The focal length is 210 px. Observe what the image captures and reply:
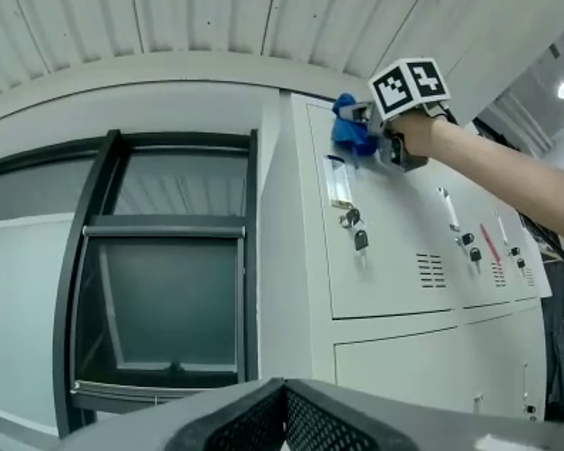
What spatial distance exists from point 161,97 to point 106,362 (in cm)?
147.8

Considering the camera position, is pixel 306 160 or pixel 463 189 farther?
pixel 463 189

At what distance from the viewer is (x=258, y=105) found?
1245 mm

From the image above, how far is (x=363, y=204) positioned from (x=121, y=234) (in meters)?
1.149

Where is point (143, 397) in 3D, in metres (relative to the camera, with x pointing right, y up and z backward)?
(-0.593, -0.681, -0.611)

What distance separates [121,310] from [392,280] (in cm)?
122.3

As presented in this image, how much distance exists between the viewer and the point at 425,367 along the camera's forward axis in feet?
0.796

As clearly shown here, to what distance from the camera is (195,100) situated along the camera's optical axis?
1.161 metres

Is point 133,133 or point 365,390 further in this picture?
point 133,133

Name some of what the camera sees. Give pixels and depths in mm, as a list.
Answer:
- grey lockers (423,272): 319 mm
- cloth (353,130): 381 mm

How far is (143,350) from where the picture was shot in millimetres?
866

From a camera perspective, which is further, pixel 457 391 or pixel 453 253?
pixel 453 253

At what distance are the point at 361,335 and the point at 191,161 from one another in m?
1.454

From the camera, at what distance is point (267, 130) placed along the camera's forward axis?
1049 mm

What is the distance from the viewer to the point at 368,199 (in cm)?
35.4

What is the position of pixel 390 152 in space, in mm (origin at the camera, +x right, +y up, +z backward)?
(177, 126, -339)

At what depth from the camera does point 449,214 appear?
0.412 m

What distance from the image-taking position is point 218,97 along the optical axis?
1.172m
